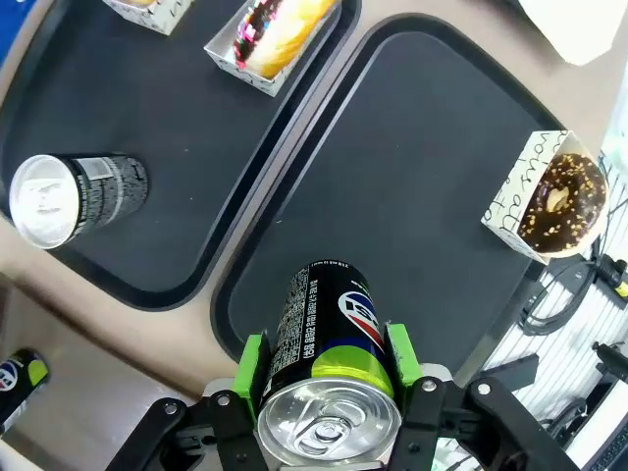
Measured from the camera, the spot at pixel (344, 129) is 26.7 cm away.
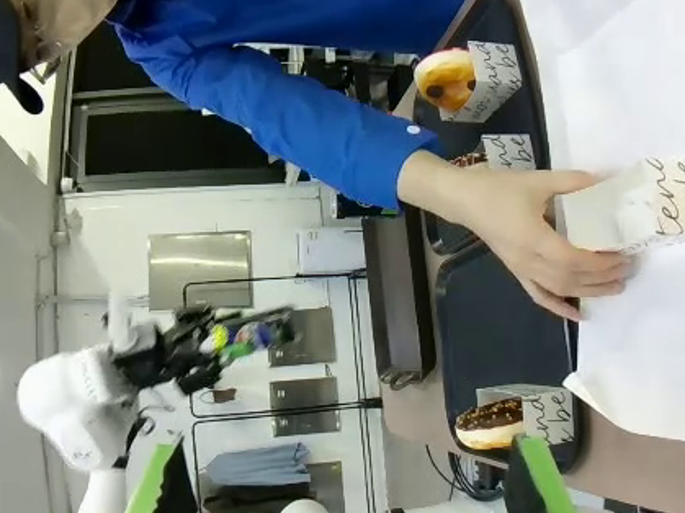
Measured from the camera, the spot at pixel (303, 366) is 354.1 cm away.
